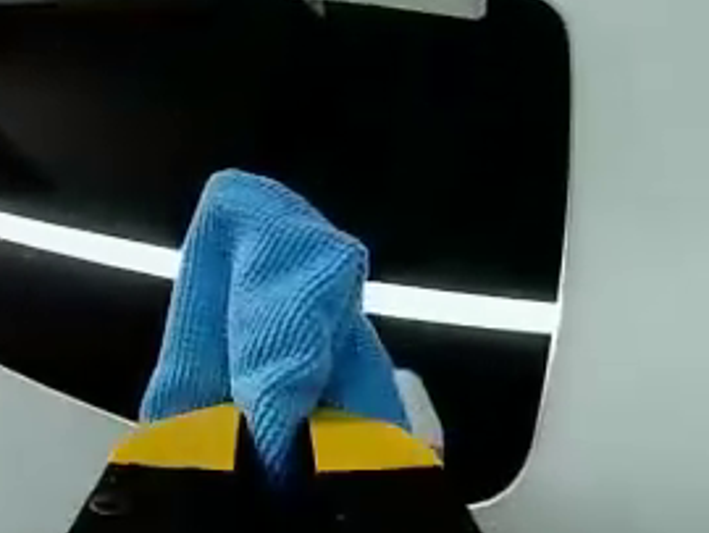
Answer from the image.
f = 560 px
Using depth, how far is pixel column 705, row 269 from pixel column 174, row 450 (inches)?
Approximately 6.1 in.
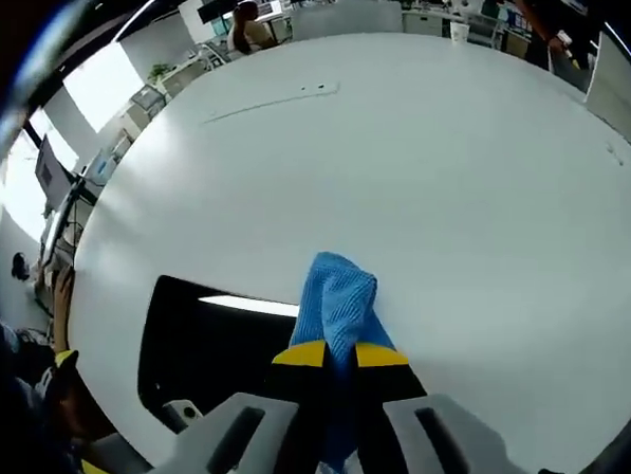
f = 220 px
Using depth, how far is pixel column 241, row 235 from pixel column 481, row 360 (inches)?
Approximately 8.7 in.
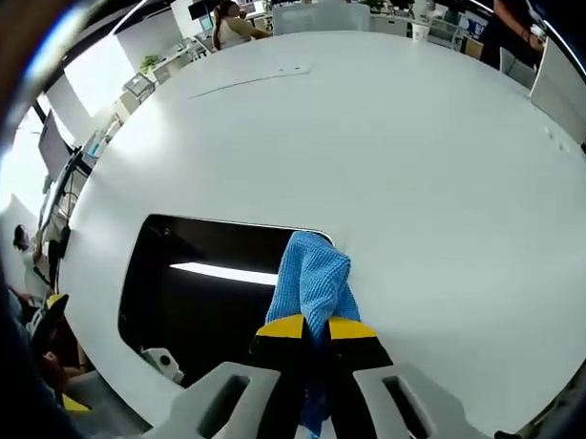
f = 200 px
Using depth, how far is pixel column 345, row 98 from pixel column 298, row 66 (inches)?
Approximately 7.0 in.
